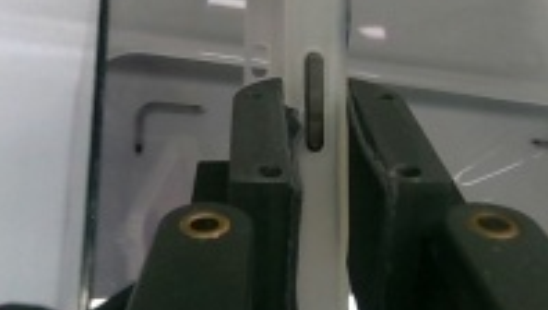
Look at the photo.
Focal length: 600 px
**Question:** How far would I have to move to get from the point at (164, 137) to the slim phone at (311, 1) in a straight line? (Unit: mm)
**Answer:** About 120 mm.

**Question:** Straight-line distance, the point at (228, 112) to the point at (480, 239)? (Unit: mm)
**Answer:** About 147 mm.

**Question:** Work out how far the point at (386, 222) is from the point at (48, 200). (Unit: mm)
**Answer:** About 127 mm.

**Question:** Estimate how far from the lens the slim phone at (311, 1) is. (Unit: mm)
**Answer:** About 86 mm.

